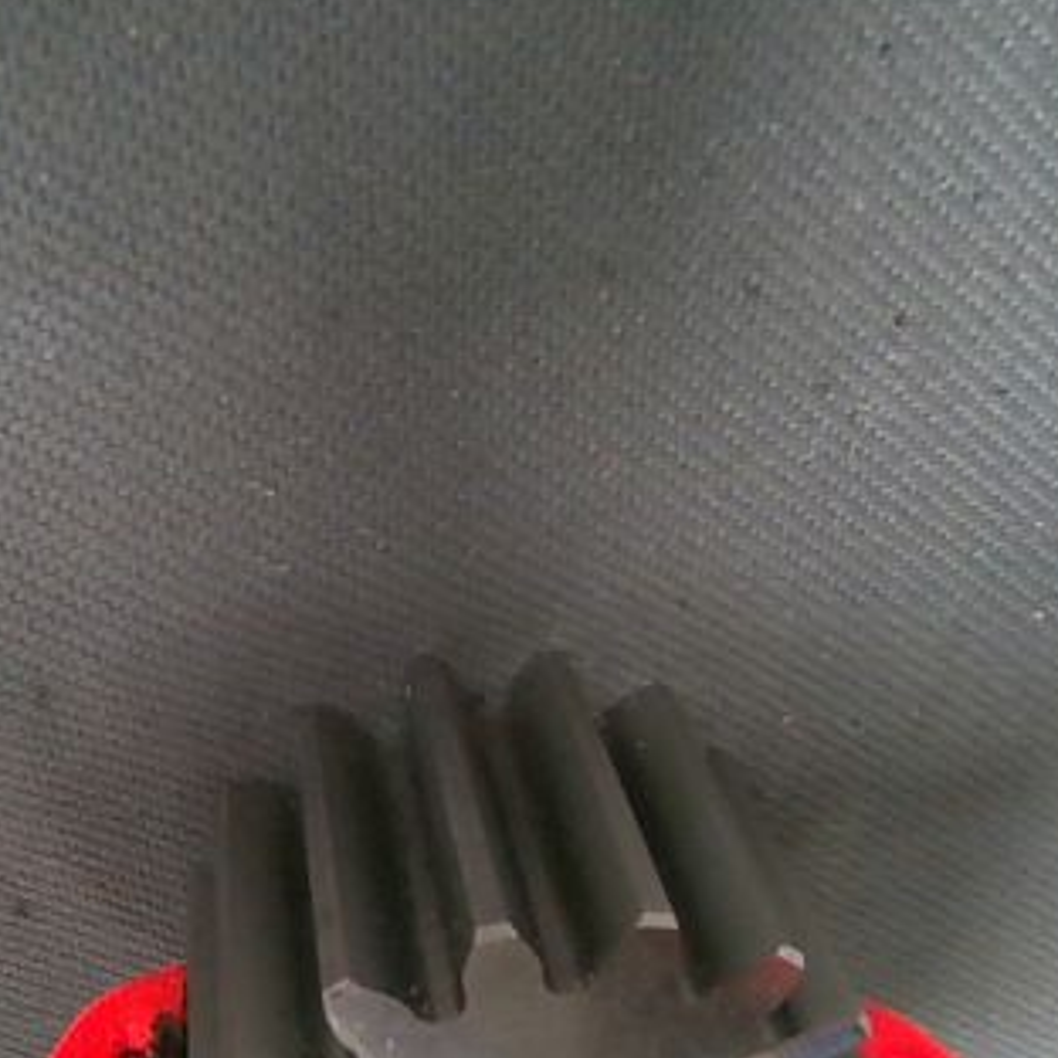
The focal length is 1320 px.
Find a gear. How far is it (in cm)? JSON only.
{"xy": [503, 974], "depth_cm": 7.0}
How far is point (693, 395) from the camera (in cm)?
7.8
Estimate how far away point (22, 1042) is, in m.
0.106
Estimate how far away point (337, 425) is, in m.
0.077
